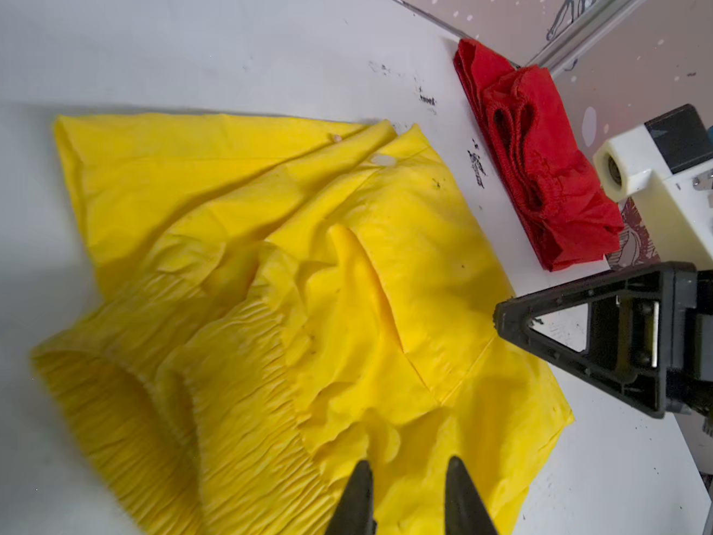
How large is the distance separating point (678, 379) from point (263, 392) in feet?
0.624

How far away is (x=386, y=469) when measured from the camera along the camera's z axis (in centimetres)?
18.8

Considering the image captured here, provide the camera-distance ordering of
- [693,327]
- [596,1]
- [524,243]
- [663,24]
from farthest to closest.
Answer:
[596,1], [663,24], [524,243], [693,327]

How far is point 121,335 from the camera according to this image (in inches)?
5.88

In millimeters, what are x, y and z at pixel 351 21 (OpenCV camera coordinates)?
(-2, -240, 384)

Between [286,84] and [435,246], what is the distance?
0.171m

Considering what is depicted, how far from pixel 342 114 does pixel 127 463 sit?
27.2 centimetres

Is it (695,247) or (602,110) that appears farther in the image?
(602,110)

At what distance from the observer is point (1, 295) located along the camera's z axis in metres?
0.173

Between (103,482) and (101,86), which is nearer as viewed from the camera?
(103,482)

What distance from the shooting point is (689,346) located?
0.142 m

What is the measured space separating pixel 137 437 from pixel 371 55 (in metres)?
0.365

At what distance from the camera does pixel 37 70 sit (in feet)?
0.694

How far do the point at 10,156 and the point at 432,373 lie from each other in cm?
23.8

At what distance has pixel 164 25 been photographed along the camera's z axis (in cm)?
26.1

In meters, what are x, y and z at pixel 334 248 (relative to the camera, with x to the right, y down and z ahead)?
(-0.011, -0.010, 0.216)

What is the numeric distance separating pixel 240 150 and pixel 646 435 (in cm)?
55.0

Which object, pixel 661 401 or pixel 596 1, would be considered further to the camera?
pixel 596 1

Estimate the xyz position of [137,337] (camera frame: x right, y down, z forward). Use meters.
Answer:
(-0.081, 0.025, 0.152)

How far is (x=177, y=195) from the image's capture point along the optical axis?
8.37 inches

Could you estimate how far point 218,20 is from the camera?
0.287 m

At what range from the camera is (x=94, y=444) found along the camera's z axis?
0.152 m

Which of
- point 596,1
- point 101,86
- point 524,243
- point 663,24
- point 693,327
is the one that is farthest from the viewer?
point 596,1
